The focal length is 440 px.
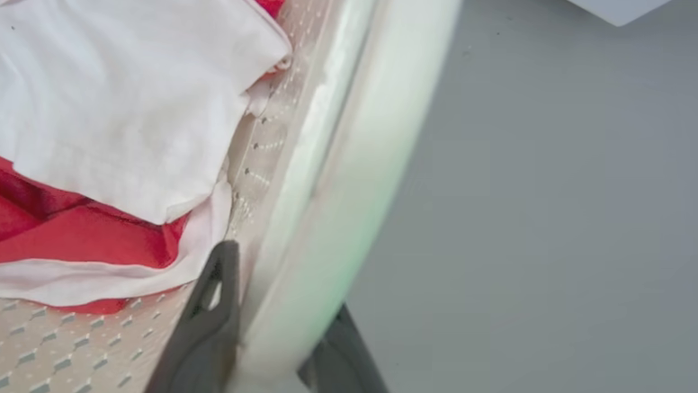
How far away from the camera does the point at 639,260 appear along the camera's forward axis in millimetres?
435

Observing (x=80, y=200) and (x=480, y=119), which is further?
(x=480, y=119)

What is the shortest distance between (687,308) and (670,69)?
0.703ft

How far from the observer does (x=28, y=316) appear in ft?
0.523

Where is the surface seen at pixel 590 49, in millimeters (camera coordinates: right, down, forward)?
(208, -129, 444)

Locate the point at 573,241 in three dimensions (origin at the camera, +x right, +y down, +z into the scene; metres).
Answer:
(0.189, 0.040, 0.422)

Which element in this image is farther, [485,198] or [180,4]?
[485,198]

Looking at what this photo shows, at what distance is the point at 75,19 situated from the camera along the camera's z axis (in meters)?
0.162

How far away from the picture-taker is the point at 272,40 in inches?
7.25

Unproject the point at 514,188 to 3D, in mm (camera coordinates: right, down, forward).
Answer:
(137, -6, 415)

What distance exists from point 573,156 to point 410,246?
165mm

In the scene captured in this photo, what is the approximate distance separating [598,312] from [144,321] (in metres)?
0.391

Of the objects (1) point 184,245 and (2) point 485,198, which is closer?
(1) point 184,245

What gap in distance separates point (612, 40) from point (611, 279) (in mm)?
211

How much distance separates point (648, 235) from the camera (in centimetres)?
44.0

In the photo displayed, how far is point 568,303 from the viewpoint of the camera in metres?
0.415

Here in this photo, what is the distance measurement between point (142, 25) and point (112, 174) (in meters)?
0.061

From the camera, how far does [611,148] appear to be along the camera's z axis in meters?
0.439

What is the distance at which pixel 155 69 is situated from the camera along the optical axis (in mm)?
174

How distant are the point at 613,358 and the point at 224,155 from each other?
0.396 m

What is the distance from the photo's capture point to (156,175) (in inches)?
6.99
